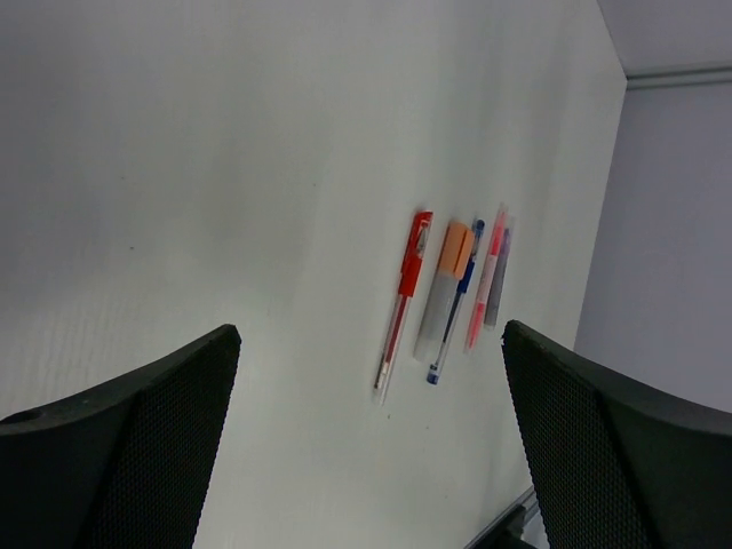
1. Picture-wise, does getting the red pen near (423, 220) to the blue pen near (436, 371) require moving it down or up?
Down
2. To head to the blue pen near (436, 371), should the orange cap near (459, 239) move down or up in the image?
Down
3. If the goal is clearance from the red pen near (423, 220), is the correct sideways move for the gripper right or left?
Left
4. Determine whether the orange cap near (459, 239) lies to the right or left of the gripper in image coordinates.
Right
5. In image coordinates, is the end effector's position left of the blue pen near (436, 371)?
Yes
